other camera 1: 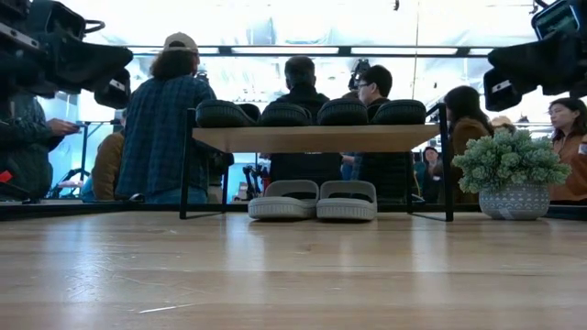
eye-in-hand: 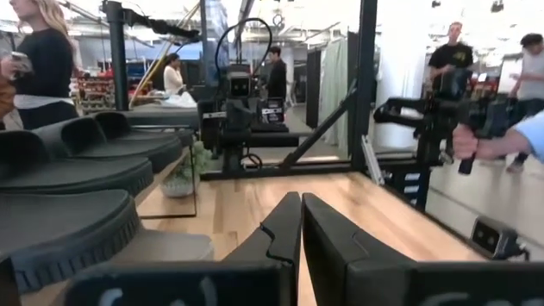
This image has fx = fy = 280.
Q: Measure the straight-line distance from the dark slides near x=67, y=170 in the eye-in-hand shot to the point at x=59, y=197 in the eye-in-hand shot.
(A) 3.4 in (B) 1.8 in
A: A
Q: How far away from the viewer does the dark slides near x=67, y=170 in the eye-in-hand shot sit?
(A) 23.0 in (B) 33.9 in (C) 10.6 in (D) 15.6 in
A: C
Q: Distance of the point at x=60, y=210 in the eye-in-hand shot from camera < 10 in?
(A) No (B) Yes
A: B
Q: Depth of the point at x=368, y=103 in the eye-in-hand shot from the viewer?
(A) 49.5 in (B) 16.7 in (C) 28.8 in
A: C
